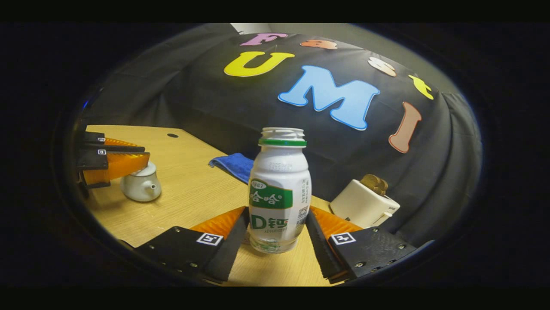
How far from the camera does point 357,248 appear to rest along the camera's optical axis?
6.1cm

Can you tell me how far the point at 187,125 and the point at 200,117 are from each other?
0.117 meters

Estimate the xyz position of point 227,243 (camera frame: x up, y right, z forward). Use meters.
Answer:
(-0.059, -0.031, 0.082)

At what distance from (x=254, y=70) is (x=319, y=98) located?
0.344 meters

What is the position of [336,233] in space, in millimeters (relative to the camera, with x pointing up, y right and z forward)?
(-56, 50, 90)

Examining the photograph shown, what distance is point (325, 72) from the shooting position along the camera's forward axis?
42.6 centimetres

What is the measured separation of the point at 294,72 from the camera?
466 mm

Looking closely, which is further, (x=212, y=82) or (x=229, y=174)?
(x=212, y=82)

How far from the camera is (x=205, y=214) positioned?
0.206 metres

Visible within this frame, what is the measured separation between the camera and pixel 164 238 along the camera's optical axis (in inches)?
2.41

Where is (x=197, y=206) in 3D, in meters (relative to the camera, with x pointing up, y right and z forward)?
(-0.074, -0.131, 0.214)

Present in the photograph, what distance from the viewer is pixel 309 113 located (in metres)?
0.491

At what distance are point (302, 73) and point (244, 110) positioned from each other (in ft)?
1.034

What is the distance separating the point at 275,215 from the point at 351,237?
2.57 inches

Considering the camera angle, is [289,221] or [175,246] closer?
[175,246]

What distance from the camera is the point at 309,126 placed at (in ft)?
1.642

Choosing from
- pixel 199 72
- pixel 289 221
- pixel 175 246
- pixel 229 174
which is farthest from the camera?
pixel 199 72

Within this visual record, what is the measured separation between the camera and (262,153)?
0.115 m

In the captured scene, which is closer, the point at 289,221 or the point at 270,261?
the point at 289,221

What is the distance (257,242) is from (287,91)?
0.581 m

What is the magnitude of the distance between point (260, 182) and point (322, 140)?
45.1cm

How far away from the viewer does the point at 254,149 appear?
58.7 cm

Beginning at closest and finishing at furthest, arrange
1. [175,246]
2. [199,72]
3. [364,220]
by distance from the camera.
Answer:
[175,246] → [364,220] → [199,72]
